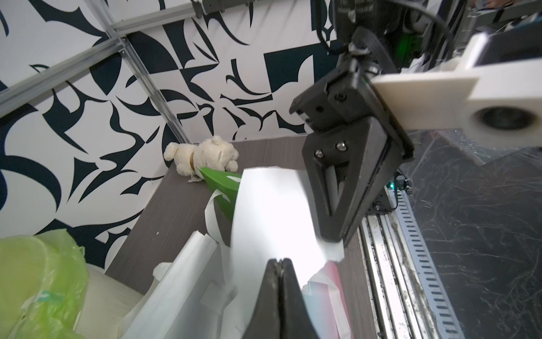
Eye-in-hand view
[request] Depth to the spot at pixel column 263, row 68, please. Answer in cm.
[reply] 68.4 cm
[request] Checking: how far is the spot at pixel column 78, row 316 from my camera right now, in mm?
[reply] 240 mm
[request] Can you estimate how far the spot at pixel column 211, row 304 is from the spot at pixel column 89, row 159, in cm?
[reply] 58.1 cm
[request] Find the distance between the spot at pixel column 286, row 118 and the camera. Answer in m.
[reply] 0.821 m
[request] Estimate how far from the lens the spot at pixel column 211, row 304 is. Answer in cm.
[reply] 26.7 cm
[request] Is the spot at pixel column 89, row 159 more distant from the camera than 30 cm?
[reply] yes
